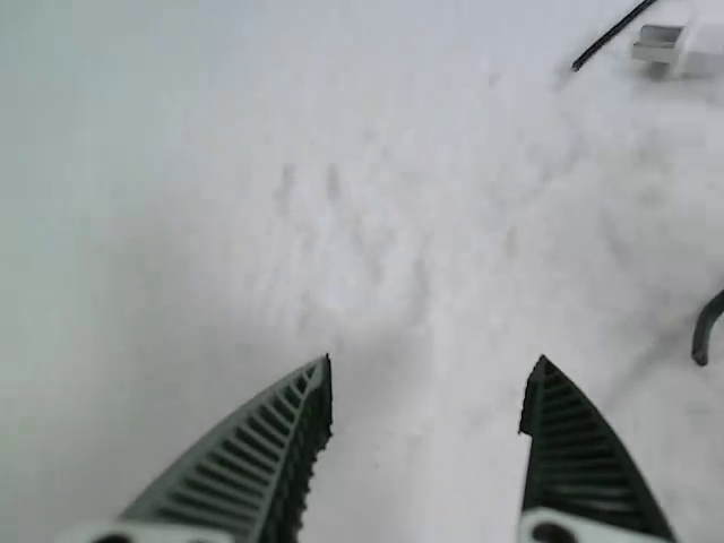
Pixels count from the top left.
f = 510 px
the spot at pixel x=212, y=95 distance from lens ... 240 mm
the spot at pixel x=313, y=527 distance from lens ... 171 mm
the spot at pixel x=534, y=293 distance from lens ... 183 mm
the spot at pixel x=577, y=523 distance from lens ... 75 mm
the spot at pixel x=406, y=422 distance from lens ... 176 mm
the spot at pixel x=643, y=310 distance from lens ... 174 mm
